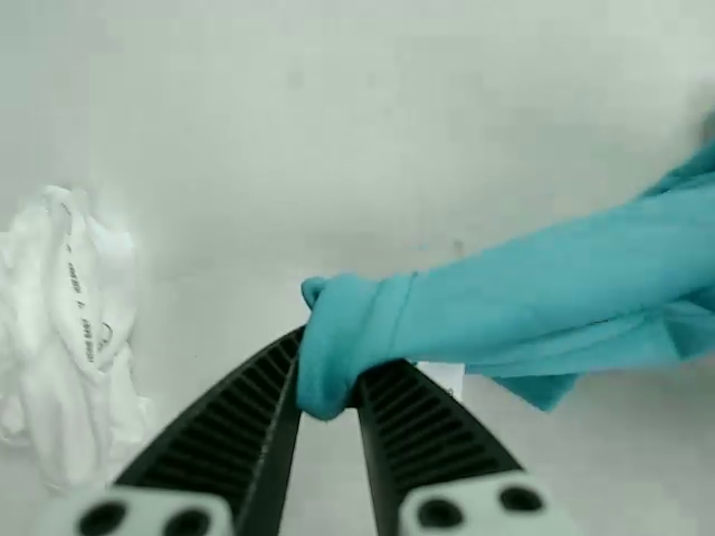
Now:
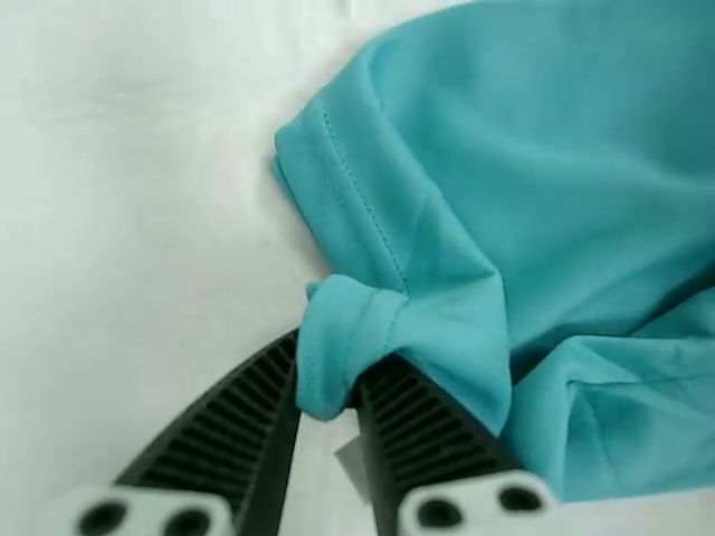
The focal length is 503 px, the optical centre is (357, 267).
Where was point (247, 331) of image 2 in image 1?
hidden
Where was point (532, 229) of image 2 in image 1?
[573, 390]
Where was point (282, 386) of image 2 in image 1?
on the gripper
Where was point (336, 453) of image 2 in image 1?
hidden
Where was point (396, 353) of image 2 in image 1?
moved
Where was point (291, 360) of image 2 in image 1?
on the gripper
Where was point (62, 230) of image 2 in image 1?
hidden
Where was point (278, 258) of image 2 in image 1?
hidden
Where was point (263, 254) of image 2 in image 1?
hidden
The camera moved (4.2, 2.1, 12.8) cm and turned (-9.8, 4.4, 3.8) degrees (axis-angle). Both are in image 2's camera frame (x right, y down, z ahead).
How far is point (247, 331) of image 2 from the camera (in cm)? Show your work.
Same point in image 1: hidden, so can't triangulate
Estimated depth ≈ 17.1 cm
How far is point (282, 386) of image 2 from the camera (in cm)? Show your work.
Same point in image 1: it moves with the camera, so can't triangulate
Estimated depth ≈ 11.1 cm
